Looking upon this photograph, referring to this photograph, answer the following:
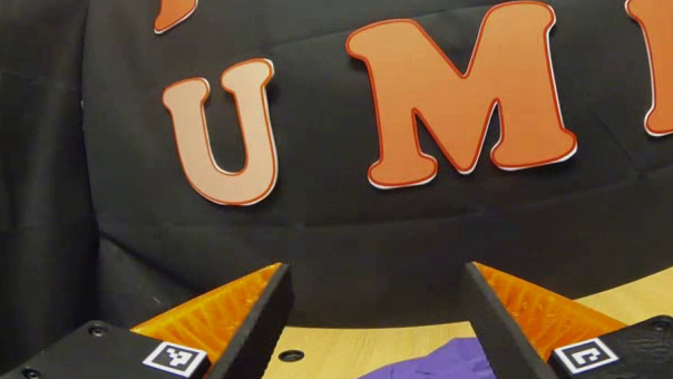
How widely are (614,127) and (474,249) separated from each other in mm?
360

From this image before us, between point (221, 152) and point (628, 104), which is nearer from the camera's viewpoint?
point (628, 104)

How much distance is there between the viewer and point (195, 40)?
0.728 m

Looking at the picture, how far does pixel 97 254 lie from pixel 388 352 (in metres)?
0.851

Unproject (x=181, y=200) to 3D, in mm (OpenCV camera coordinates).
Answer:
(-391, 47, 846)

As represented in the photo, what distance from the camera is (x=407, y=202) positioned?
640mm

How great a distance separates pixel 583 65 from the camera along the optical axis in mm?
465

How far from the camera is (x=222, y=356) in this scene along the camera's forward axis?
0.299 feet

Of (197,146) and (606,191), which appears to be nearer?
(606,191)

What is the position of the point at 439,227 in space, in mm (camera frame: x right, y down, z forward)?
(185, 85, 636)

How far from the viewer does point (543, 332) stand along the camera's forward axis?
9.2cm

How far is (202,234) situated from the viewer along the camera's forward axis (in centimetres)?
84.8

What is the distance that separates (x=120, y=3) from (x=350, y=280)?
1.093 metres

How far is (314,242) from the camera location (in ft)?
2.410

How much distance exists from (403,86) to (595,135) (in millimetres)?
358

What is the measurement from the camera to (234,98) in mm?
708

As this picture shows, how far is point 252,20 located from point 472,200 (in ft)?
1.987

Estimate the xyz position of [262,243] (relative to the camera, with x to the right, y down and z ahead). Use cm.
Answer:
(-16.6, 14.2, 78.7)

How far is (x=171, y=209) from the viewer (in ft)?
2.837

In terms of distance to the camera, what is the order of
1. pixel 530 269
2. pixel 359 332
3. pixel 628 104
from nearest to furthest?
pixel 628 104 → pixel 530 269 → pixel 359 332

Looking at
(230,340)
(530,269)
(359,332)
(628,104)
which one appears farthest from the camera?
(359,332)

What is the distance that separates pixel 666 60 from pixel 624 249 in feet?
1.373
